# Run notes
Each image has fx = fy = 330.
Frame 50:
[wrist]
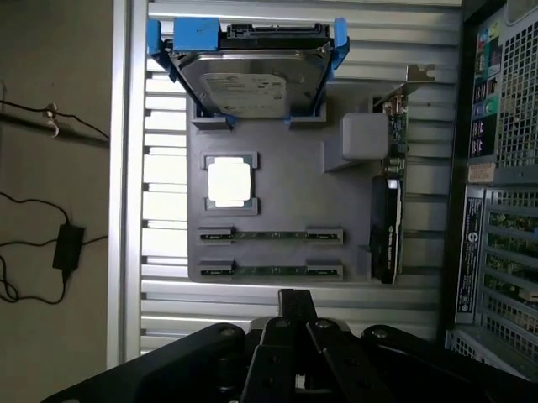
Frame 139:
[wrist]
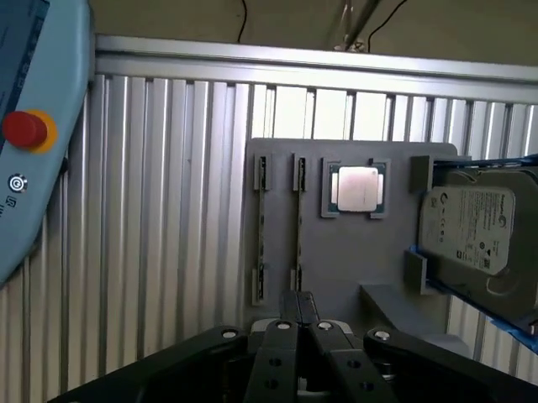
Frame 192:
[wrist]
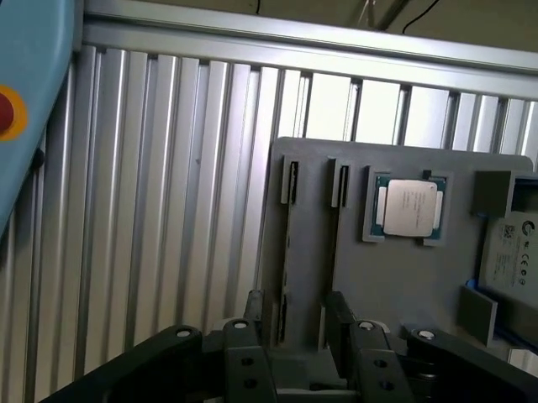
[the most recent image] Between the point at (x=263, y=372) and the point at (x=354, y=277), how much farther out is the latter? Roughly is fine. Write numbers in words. seven inches
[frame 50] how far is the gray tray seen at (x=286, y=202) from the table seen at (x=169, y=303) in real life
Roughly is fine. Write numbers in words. seven inches
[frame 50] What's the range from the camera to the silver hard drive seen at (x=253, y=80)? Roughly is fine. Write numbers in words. nine inches
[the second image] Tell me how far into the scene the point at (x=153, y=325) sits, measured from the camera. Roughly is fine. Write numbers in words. thirteen inches
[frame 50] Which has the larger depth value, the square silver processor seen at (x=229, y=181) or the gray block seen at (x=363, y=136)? the square silver processor
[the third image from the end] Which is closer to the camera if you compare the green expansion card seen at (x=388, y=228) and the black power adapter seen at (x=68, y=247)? the green expansion card
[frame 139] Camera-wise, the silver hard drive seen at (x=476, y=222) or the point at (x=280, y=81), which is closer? the silver hard drive seen at (x=476, y=222)
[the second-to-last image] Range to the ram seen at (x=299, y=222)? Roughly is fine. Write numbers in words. thirteen inches
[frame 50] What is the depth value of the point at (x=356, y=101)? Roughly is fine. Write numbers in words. thirteen inches
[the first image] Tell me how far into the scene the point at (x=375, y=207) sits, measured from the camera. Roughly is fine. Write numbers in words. twelve inches
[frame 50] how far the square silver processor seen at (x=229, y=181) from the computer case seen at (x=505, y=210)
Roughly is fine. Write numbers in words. ten inches
